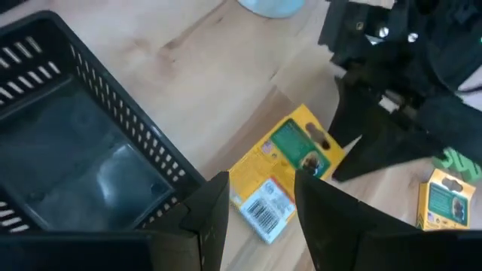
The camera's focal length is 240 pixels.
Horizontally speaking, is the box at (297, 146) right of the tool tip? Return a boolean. true
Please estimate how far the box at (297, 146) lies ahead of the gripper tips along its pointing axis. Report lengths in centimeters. 12.4
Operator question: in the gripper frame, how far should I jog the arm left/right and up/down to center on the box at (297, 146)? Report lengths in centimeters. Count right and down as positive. (4.2, 3.3)
